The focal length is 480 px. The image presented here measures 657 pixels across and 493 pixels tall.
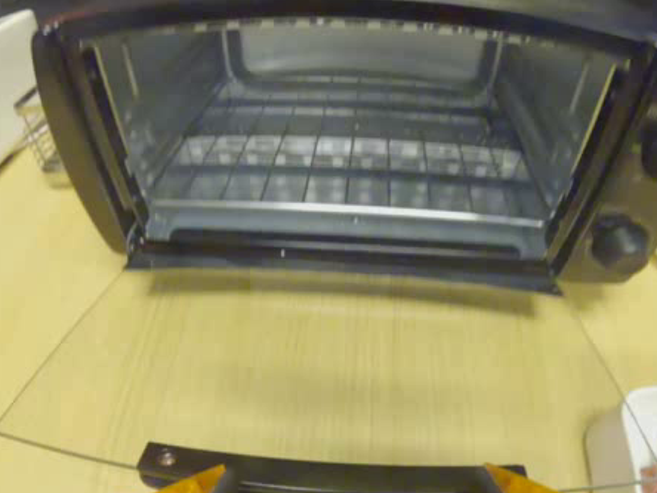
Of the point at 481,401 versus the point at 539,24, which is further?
the point at 481,401

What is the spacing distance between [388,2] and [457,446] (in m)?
0.240

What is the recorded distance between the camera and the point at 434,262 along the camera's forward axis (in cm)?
27.4

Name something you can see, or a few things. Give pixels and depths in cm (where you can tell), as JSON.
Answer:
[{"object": "toaster oven door", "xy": [315, 373], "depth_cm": 25.3}, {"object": "white tray", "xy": [654, 431], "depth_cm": 19.1}, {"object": "wire rack", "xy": [345, 157]}]

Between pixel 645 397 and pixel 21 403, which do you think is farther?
pixel 21 403

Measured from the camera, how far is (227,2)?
0.173 metres

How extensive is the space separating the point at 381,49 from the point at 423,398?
34.6cm

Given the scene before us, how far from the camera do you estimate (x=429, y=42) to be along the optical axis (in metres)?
0.395

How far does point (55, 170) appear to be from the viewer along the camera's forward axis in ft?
1.267

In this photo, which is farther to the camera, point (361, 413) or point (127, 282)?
point (127, 282)

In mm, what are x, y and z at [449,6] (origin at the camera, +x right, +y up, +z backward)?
(46, 112, -163)

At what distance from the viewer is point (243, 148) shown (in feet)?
1.071

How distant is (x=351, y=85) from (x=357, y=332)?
0.885 ft

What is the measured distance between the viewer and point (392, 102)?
15.64 inches

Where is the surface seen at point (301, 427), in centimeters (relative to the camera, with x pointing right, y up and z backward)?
(-1.5, -10.6, -23.0)

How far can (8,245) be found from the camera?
0.343m

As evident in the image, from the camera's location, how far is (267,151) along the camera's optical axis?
1.065ft

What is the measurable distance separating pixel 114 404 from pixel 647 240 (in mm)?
324
